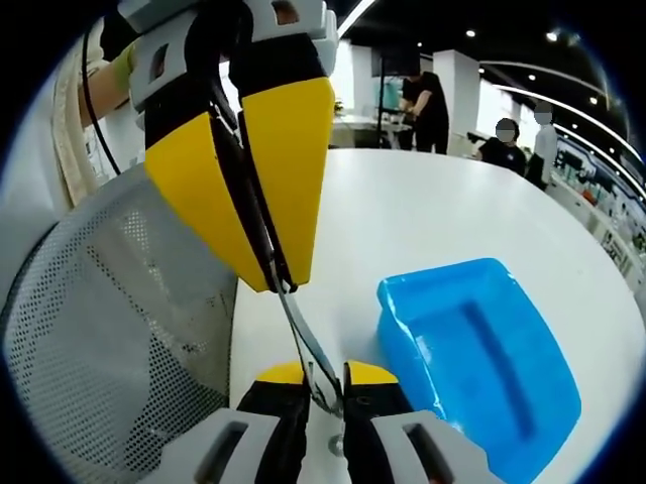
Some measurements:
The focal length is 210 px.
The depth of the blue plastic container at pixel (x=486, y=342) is 0.138 m.
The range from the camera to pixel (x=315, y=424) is 0.111 m.
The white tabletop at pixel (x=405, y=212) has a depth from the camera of 0.316 m.
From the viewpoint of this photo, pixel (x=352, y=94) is 3.143 m away.
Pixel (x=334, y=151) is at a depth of 0.627 m.
